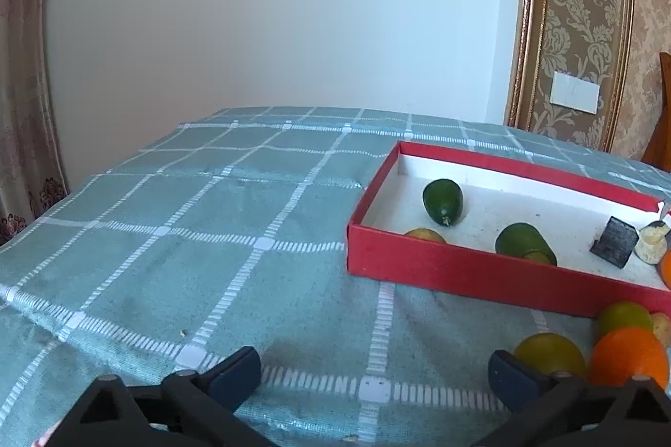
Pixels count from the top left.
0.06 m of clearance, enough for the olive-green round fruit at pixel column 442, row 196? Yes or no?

yes

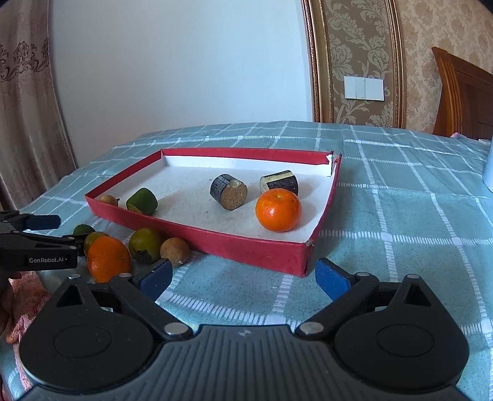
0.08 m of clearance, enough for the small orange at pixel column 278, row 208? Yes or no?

yes

